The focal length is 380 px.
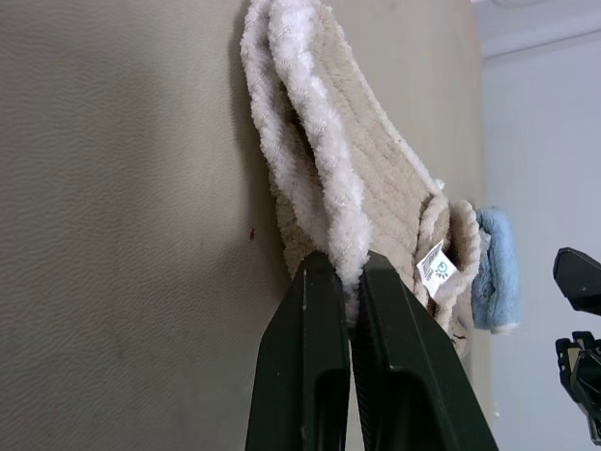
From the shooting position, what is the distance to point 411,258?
0.638 ft

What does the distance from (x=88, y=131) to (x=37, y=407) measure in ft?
0.165

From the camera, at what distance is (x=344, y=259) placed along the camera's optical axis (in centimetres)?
7.9

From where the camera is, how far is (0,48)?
63mm

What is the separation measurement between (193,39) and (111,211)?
0.051 m

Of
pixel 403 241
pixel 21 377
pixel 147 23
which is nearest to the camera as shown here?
pixel 21 377

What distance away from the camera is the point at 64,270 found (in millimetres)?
69

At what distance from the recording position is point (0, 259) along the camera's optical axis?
2.37 inches

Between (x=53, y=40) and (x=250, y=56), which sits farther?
(x=250, y=56)

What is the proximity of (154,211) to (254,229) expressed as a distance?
3.4cm

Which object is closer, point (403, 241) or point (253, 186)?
point (253, 186)

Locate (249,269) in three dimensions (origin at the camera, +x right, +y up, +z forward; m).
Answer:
(-0.014, -0.013, 0.108)

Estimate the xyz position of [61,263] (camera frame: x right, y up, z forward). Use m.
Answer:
(-0.043, -0.007, 0.069)

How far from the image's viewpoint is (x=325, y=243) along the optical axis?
0.092 m

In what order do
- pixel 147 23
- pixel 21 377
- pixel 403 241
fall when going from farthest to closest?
pixel 403 241, pixel 147 23, pixel 21 377

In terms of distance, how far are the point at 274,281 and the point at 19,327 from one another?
6.9 cm

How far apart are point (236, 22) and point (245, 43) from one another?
0.012 m

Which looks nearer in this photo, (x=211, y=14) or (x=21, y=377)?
(x=21, y=377)

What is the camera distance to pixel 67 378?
68 mm

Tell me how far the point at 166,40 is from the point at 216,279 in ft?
0.197

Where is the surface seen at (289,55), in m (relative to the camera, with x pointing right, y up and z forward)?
(-0.003, 0.043, 0.097)

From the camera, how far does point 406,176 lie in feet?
0.642

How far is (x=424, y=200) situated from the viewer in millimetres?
220
